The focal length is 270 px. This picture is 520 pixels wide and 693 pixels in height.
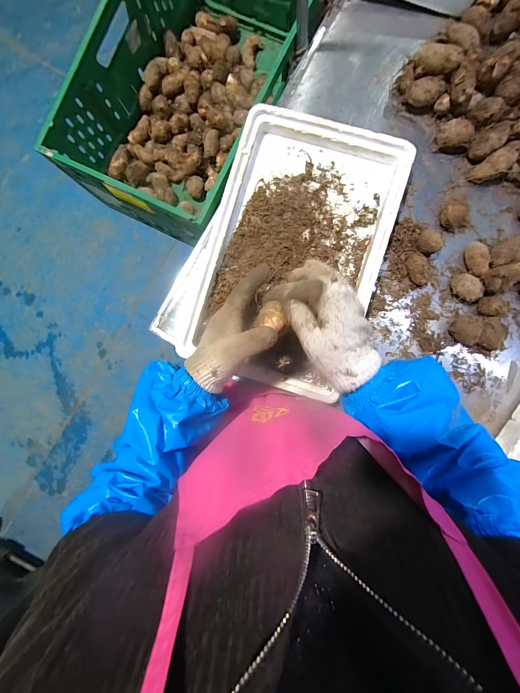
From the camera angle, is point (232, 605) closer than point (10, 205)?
Yes

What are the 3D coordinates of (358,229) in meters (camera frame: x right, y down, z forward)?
(0.178, -0.212, 0.481)

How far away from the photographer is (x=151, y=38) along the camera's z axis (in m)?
0.625

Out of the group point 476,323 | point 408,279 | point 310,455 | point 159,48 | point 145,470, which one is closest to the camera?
point 310,455

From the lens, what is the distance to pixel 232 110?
675 mm

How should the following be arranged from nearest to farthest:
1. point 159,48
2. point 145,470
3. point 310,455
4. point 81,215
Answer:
point 310,455
point 145,470
point 159,48
point 81,215

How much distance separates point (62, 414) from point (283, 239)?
4.618 feet

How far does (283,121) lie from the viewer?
1.526 ft

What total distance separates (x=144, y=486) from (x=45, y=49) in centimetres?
204.4

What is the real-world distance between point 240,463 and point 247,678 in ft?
0.431

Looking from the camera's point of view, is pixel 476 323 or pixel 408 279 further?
pixel 408 279

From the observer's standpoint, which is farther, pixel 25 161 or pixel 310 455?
pixel 25 161

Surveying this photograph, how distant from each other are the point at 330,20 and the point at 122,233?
1.105m

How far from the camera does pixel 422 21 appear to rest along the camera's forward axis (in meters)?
0.476

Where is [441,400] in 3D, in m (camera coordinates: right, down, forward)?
(0.201, 0.060, 0.295)

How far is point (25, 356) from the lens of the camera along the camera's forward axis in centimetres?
130.6

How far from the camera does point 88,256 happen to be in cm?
131.5

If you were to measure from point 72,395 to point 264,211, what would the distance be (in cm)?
133.7

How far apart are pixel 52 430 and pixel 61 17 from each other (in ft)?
6.384

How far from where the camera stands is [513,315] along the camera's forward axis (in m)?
0.478

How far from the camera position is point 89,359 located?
1281 mm

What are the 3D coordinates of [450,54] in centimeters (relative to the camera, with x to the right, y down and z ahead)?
(30.2, -46.3, 42.2)

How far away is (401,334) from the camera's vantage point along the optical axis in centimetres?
49.4
